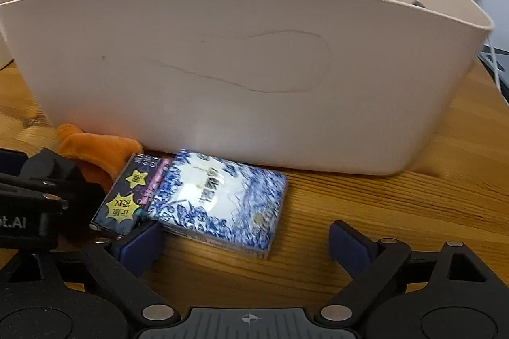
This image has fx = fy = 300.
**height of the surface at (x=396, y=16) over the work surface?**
0.115 m.

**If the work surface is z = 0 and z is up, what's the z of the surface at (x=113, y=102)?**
0.052 m.

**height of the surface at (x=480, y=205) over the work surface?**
0.000 m.

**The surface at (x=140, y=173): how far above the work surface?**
0.023 m.

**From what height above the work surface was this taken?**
0.150 m.

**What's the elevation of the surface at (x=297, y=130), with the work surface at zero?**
0.045 m.

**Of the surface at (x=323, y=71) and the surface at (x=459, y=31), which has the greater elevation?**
The surface at (x=459, y=31).

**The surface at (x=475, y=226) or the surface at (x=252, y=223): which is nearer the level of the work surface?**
The surface at (x=475, y=226).

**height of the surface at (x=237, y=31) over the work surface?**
0.099 m.

